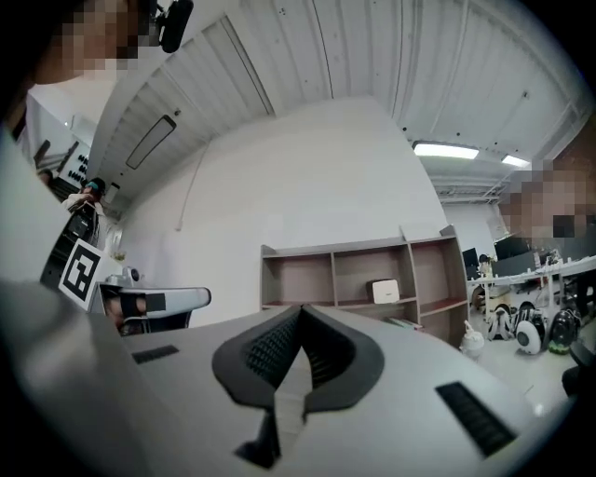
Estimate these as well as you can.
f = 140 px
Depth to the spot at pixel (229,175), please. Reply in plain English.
Along the camera's viewing axis, the spot at pixel (229,175) is 1059 mm out.

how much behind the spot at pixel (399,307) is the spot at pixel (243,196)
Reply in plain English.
Taking the spot at pixel (399,307) as the reference, the spot at pixel (243,196) is farther away by 428 mm.

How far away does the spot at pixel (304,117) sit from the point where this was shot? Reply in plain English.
By my estimate, the spot at pixel (304,117) is 1089 mm from the camera.

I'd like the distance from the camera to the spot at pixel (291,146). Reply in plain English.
The camera sees the spot at pixel (291,146) at a depth of 979 mm.

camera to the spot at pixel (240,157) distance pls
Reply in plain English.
Relative to the camera, the spot at pixel (240,157) sits at a depth of 1105 mm.

